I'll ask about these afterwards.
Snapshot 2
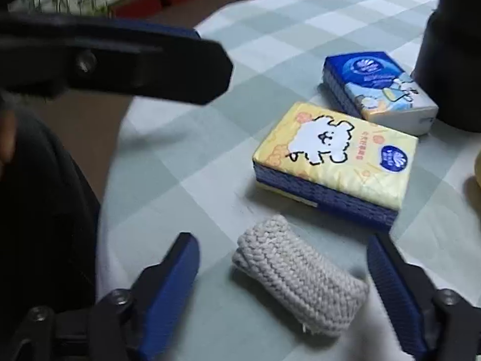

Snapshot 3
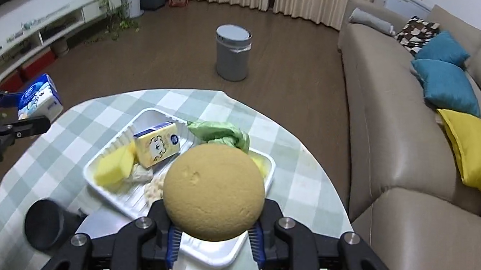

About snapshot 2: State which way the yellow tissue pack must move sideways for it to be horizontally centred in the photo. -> left
